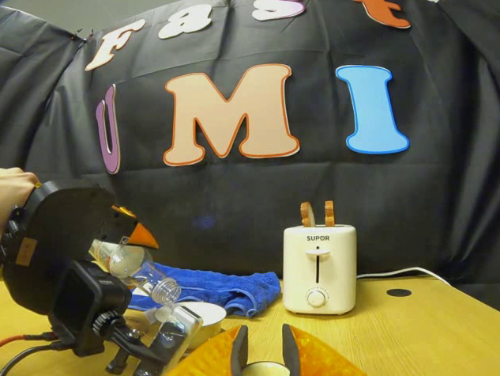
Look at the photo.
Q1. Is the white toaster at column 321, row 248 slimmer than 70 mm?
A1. No

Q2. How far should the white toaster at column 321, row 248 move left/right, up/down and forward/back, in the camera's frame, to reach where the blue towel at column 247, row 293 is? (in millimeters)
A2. left 124 / down 98 / forward 32

